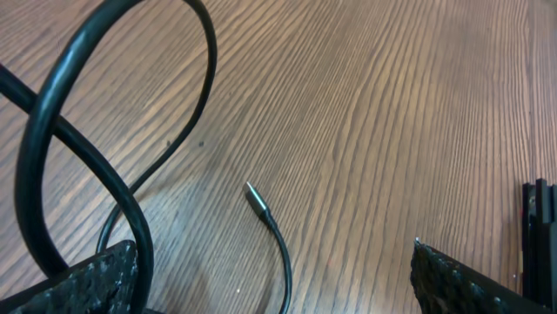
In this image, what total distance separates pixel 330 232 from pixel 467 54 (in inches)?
12.80

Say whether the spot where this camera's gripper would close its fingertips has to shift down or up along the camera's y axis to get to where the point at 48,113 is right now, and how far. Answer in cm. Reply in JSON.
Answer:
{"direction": "up", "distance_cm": 4.4}

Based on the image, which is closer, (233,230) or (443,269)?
(443,269)

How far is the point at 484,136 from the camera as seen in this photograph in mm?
317

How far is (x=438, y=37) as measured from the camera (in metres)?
0.38

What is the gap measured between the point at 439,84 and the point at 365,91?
106 millimetres

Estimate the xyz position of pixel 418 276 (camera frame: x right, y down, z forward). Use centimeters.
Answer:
(4.5, 3.9, 9.2)

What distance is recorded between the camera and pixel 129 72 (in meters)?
0.26

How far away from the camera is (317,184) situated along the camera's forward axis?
0.25 meters

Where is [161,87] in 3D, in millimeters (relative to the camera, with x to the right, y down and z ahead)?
(-107, -63, 257)

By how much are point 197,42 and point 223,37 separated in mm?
28

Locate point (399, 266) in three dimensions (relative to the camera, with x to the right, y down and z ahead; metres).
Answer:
(0.100, 0.090, 0.233)

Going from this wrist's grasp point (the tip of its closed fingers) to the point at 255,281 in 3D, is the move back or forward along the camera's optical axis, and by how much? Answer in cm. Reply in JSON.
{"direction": "forward", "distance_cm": 11.0}

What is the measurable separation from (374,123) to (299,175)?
105 mm

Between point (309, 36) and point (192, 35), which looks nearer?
point (192, 35)

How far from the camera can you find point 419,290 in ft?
0.30

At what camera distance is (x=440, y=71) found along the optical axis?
0.35 metres

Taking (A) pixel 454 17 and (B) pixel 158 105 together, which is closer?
(B) pixel 158 105

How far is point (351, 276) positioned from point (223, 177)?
0.422ft

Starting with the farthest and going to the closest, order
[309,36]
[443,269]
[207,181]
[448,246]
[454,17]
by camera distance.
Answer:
[454,17] → [309,36] → [448,246] → [207,181] → [443,269]

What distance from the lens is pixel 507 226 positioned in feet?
0.89

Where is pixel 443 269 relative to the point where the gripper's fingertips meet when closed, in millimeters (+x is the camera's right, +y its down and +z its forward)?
(47, -2, -17)

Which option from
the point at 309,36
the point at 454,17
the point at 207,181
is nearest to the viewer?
the point at 207,181

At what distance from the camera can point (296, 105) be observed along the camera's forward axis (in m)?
0.28

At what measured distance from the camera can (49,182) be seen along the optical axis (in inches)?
8.00

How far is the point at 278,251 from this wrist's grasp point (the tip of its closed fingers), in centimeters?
12.8

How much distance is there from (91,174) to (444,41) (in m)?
0.43
